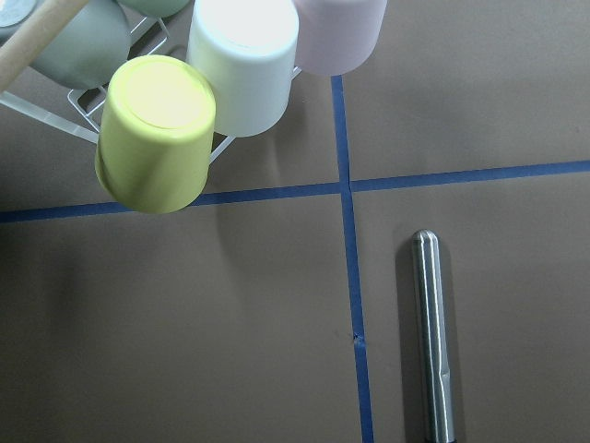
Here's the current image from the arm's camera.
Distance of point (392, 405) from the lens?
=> 14.5 inches
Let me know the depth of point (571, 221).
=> 14.5 inches
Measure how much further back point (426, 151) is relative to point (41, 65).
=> 3.6 inches
